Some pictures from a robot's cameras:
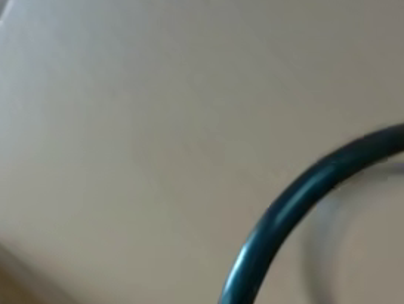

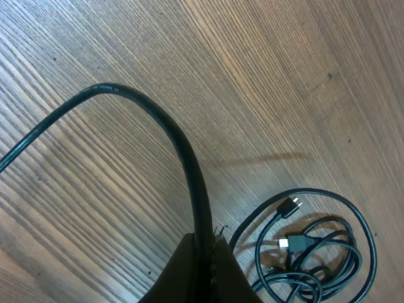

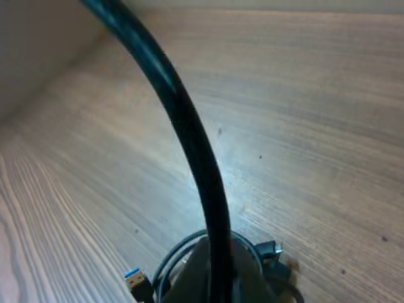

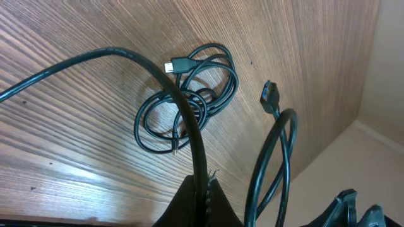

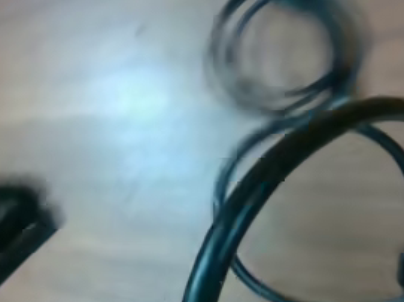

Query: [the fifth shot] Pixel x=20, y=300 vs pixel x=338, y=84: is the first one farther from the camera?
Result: yes
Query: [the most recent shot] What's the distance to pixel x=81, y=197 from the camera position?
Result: Somewhere near 53.7 centimeters.
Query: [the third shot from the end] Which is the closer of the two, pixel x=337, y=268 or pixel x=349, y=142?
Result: Pixel x=337, y=268, by the look of it.
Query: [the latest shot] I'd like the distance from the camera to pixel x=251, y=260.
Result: Roughly 43.8 centimeters.
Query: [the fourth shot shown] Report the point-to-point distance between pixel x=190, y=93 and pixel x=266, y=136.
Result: Roughly 31.1 centimeters in a straight line.
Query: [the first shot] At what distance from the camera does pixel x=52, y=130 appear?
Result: Roughly 67.6 centimeters from the viewpoint.
